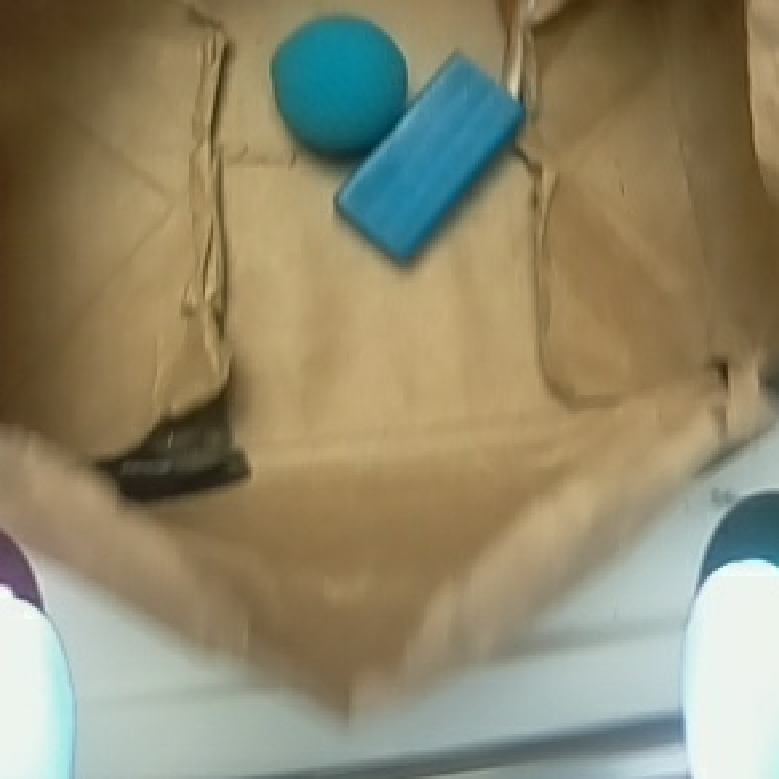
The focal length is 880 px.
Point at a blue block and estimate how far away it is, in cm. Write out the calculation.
Location: (460, 121)
Opposite edges: (366, 236), (495, 81)
Span in the image = √((495 − 366)² + (236 − 81)²) = 202 px
True span ≈ 6.3 cm
Distance from the camera = focal length × true span ÷ span in the image = 880 × 6.3 ÷ 202 = 27.4 cm
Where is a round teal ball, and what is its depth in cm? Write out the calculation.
Location: (342, 81)
Opposite edges: (290, 34), (388, 132)
Span in the image = √((388 − 290)² + (132 − 34)²) = 139 px
True span ≈ 4.3 cm
Distance from the camera = focal length × true span ÷ span in the image = 880 × 4.3 ÷ 139 = 27.2 cm
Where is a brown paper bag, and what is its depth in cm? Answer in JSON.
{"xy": [46, 230], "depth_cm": 27.8}
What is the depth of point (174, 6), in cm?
27.9
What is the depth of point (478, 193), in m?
0.29
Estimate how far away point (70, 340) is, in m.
0.27
